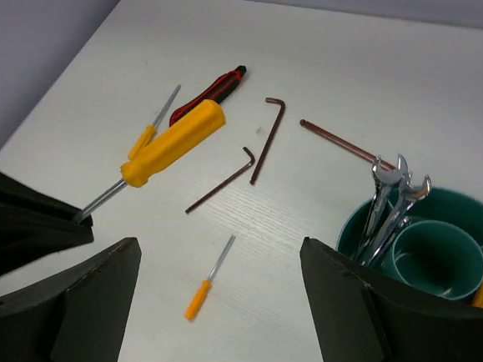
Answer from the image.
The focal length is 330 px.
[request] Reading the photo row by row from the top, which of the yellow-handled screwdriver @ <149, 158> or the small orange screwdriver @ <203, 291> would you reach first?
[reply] the yellow-handled screwdriver
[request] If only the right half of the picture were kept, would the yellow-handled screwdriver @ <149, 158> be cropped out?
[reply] yes
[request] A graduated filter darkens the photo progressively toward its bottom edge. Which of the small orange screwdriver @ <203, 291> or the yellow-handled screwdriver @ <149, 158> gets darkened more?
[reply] the small orange screwdriver
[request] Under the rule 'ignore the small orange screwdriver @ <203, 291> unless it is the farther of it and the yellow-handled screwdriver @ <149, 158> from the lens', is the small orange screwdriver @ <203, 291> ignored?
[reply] no
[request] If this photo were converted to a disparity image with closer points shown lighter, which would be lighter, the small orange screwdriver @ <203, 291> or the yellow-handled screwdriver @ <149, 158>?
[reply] the yellow-handled screwdriver
